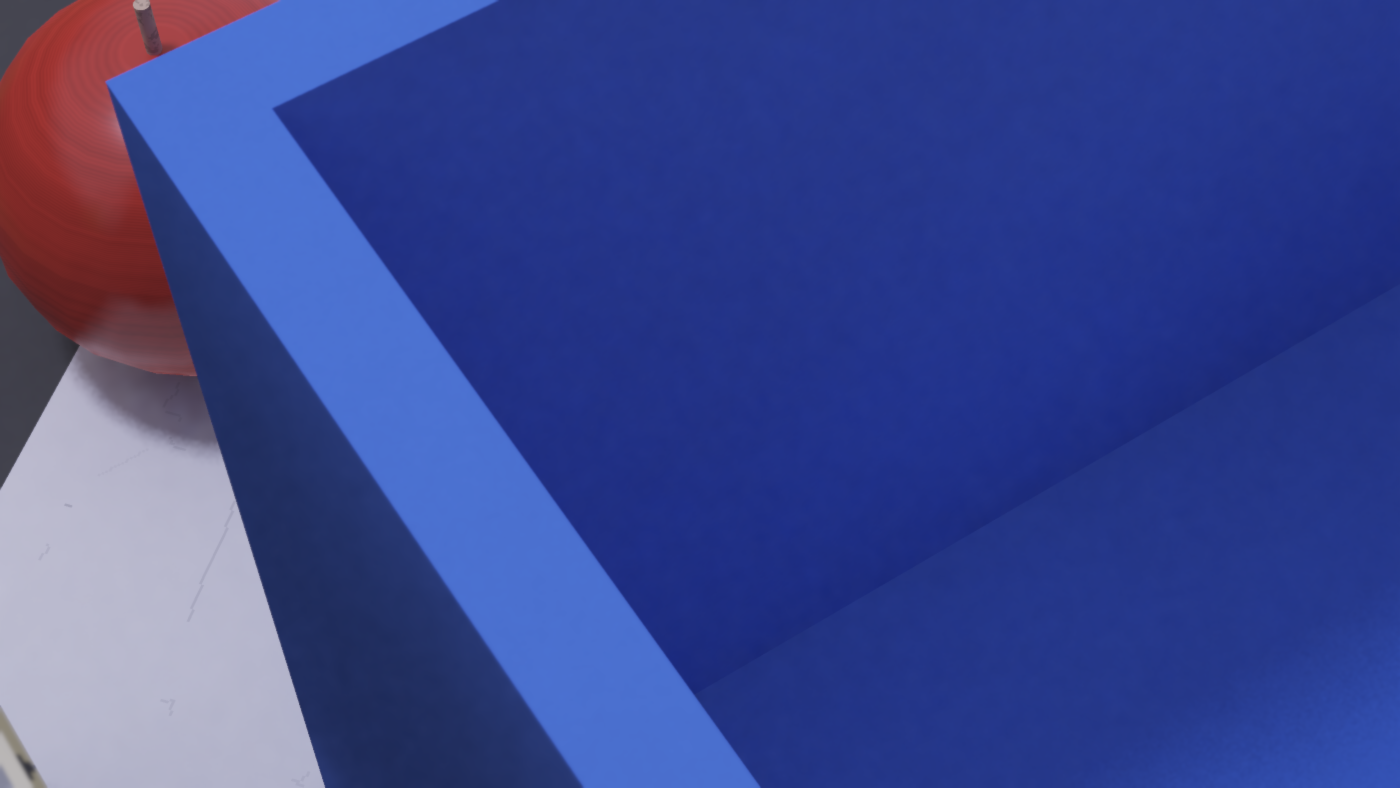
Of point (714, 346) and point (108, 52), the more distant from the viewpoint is point (108, 52).
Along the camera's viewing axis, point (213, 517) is 418 mm out.
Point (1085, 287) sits 370 mm from the camera.
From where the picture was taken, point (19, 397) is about 434 mm away.
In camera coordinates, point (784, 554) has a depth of 378 mm.
